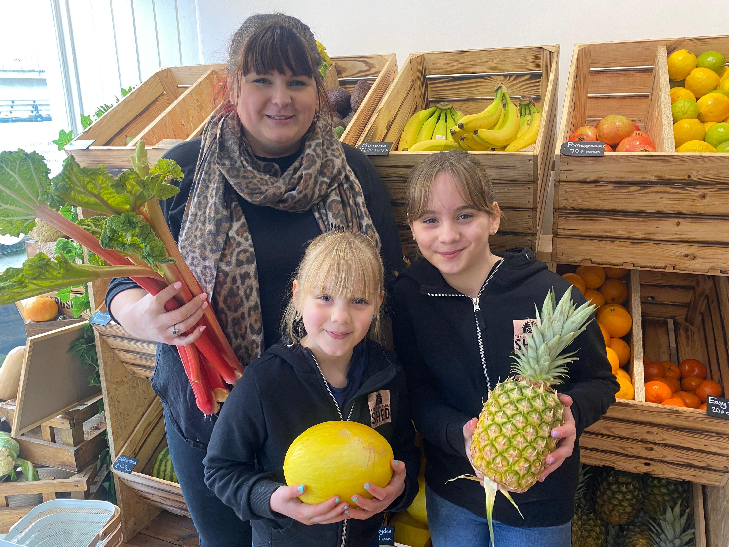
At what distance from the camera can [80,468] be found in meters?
2.50

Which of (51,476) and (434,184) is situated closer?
(434,184)

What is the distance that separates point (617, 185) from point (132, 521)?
286cm

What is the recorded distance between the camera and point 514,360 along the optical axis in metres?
1.39

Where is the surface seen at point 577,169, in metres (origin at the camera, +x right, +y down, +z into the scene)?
(0.71, -0.35, 1.61)

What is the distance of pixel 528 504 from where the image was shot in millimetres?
1382

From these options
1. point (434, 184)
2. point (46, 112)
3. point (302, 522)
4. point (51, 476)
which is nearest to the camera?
point (302, 522)

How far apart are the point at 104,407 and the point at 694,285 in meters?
3.03

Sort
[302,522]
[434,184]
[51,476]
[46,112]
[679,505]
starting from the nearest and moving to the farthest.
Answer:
1. [302,522]
2. [434,184]
3. [679,505]
4. [51,476]
5. [46,112]

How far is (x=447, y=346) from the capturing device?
1.44 meters

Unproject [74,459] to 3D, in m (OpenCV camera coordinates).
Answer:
(-1.47, 0.94, 2.47)

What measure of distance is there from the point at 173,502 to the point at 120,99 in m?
2.22

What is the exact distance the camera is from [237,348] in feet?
4.74

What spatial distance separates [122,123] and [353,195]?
164cm

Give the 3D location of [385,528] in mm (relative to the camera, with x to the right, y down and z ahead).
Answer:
(83, 1026, 1951)

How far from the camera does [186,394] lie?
1.42 m

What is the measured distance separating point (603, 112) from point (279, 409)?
2217 millimetres

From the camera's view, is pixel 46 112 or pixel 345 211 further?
pixel 46 112

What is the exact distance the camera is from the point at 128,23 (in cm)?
378

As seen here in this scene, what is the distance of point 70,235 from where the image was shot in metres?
1.05

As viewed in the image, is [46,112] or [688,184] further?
[46,112]

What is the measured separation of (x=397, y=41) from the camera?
3.28 meters

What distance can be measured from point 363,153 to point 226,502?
3.80 feet
